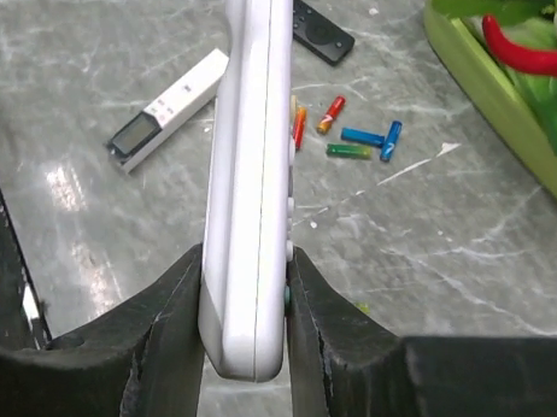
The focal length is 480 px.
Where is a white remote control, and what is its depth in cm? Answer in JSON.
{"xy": [247, 254], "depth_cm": 10.9}
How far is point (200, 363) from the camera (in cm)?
12.3
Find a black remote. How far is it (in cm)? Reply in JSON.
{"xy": [315, 31], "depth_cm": 50.3}
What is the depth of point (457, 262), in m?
0.443
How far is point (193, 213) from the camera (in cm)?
45.0
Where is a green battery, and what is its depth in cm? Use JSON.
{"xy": [335, 150], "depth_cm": 46.6}
